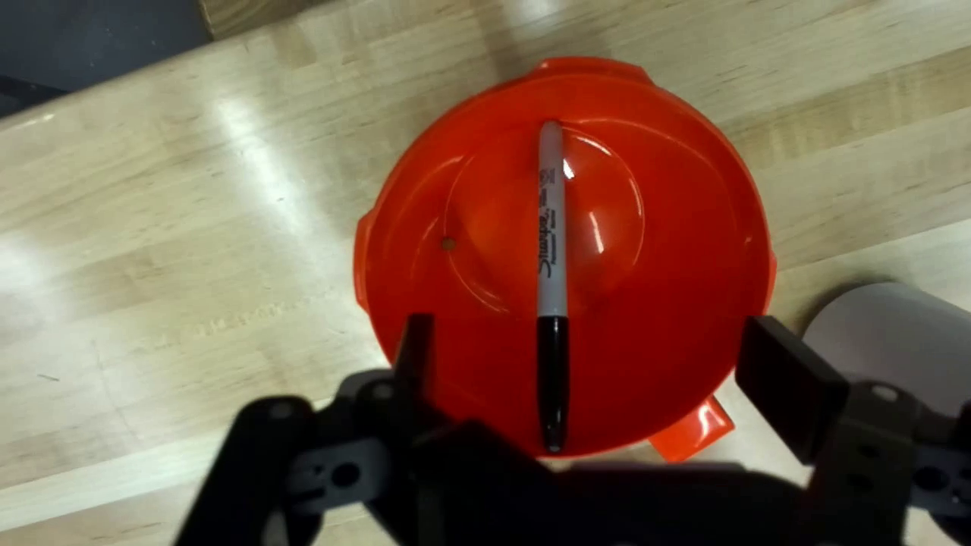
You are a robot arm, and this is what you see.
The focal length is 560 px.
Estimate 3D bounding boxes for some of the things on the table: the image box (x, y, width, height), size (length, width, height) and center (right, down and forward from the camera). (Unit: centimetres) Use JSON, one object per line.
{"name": "white cylindrical object", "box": [538, 121, 29, 196], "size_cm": [6.9, 1.1, 5.7], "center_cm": [2.7, -2.6, 23.2]}

